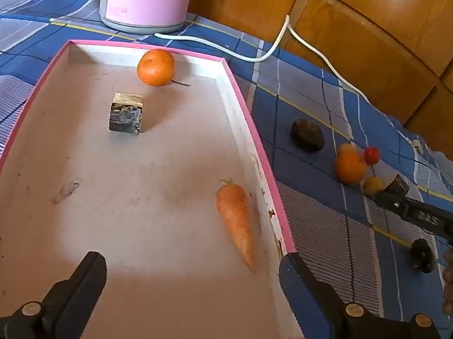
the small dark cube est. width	2.5 centimetres
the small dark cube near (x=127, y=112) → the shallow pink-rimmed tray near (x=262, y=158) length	10.8 centimetres
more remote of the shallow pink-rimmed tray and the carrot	the shallow pink-rimmed tray
